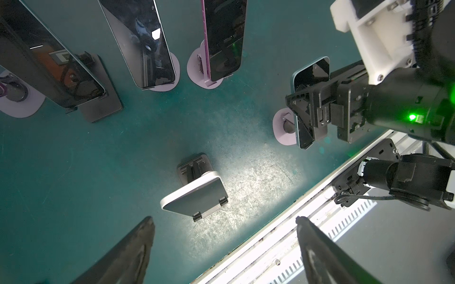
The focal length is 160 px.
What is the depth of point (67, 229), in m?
0.305
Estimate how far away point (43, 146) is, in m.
0.302
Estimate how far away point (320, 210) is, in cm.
38.7
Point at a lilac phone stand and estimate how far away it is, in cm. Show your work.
Location: (196, 66)
Endpoints: (193, 52), (211, 88)
Apparent size = √((211 − 193)² + (88 − 52)²) = 40 px
True size ≈ 8.3 cm
Distance from the camera = focal length × true size ÷ apparent size = 160 × 8.3 ÷ 40 = 33.2 cm
